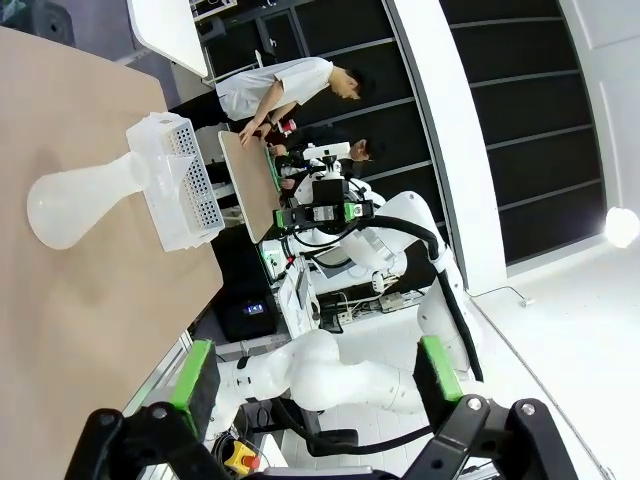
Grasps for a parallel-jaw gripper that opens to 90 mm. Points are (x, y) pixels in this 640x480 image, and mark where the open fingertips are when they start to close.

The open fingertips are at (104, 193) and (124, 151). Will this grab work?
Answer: Yes

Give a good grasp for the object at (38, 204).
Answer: [[100, 158], [131, 207]]

